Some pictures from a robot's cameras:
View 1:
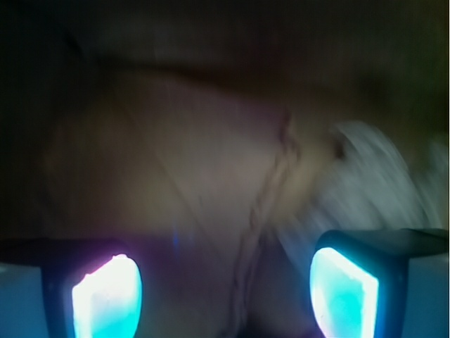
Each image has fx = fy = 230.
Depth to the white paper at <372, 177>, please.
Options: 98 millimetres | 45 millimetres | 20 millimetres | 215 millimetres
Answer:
98 millimetres
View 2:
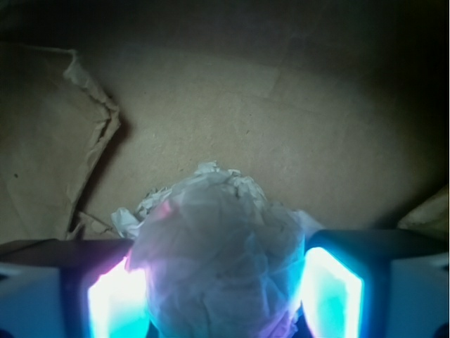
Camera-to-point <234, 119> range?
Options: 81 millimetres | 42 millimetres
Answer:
81 millimetres
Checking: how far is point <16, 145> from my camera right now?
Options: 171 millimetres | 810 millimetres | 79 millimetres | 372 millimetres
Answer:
79 millimetres
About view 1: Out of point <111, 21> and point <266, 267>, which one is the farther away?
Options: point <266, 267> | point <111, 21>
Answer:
point <266, 267>
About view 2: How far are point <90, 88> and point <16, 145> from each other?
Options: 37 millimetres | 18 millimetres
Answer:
37 millimetres
